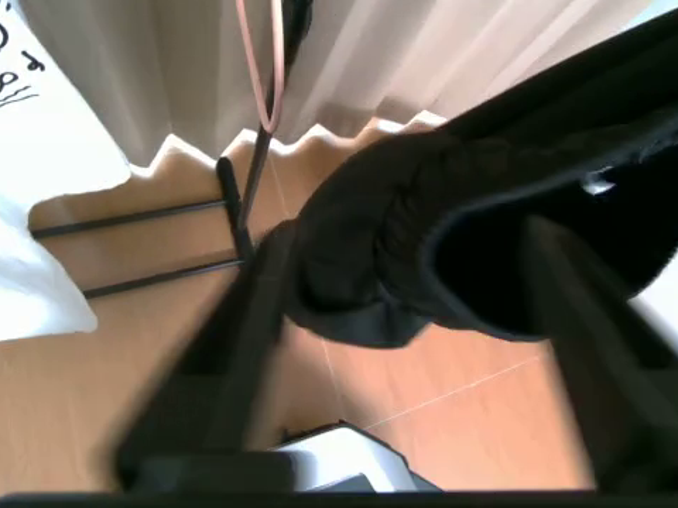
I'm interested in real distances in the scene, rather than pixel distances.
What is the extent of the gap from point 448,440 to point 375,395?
0.814 ft

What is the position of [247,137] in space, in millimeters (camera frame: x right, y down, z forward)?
(-250, -327, 1318)

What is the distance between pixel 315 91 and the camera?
3.467 feet

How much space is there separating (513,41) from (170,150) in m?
0.920

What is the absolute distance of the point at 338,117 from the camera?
1.285m

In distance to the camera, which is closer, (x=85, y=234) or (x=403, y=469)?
(x=403, y=469)

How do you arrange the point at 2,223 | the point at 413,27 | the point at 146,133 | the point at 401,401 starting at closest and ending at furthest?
the point at 2,223
the point at 413,27
the point at 146,133
the point at 401,401

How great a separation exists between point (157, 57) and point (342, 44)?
35.8 centimetres

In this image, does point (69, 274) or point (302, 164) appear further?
point (302, 164)

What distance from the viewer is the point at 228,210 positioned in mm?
1245

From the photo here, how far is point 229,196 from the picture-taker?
4.069 ft

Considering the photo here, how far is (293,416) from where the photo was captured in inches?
46.06

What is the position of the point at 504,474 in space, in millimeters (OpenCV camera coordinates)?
(474, 629, 1275)

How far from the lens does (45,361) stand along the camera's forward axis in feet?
3.520

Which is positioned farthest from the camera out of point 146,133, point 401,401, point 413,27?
point 401,401

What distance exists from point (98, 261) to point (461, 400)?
1.013 m

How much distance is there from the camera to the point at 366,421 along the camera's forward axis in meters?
1.215

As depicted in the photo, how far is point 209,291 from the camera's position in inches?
47.34

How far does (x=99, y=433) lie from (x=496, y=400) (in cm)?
102.8

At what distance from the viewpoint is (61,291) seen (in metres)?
0.725

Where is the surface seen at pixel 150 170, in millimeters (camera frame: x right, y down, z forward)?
(-481, -217, 1232)

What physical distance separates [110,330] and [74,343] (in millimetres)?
78

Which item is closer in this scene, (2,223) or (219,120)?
(2,223)
